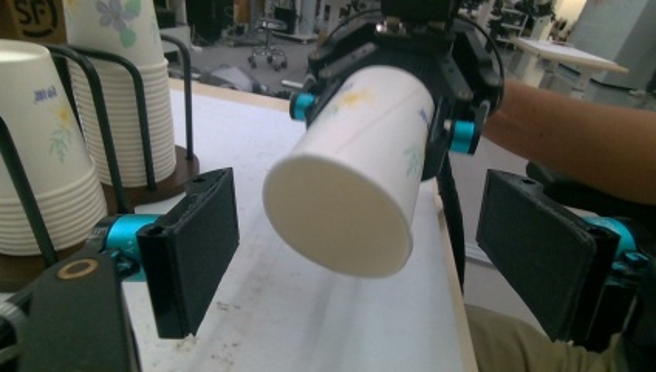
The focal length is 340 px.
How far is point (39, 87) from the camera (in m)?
0.194
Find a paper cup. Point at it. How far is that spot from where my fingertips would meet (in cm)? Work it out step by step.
Where the fingertips would meet: at (356, 208), depth ≈ 11.4 cm
Paper cup: at (342, 186), depth ≈ 11.7 cm
Forward = object depth - fingertip depth = 11.7 - 11.4 = 0.3 cm
Right of the fingertips ≈ -0.5 cm
Down from the fingertips ≈ -0.7 cm
Total distance = sqrt(forward^2 + right^2 + down^2) = sqrt(0.3^2 + (-0.5)^2 + (-0.7)^2) = 0.9 cm
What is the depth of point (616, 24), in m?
3.575
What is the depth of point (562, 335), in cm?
7.2
